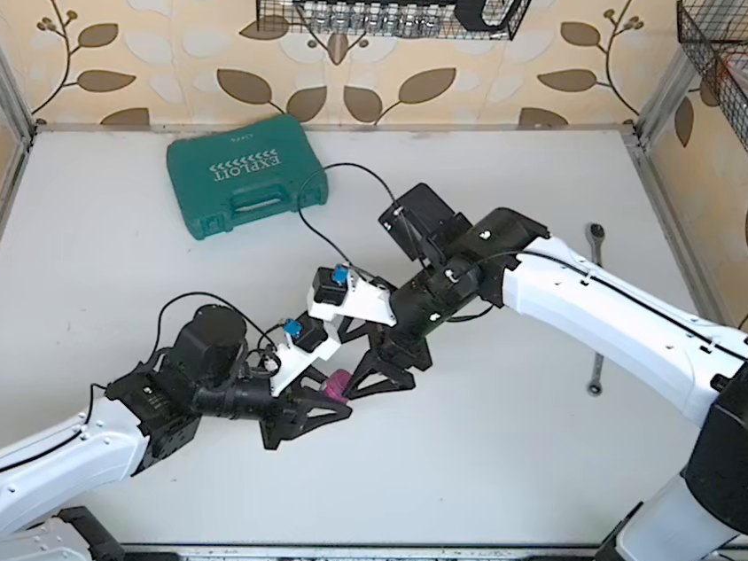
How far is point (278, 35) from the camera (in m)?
1.12
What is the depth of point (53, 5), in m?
1.08
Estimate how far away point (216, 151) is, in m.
1.14
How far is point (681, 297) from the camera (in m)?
1.01
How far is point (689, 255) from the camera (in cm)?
108.8
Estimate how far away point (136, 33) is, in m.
1.11
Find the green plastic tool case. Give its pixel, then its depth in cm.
(237, 175), 109.6 cm
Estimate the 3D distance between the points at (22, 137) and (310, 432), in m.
0.85
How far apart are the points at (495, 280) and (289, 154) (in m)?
0.62
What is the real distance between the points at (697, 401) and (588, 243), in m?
0.64
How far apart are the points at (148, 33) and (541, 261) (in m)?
0.80
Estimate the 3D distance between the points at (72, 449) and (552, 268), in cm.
42.4
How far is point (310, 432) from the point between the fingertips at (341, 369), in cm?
7.7
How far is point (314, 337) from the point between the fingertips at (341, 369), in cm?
10.2
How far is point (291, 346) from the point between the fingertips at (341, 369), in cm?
10.4
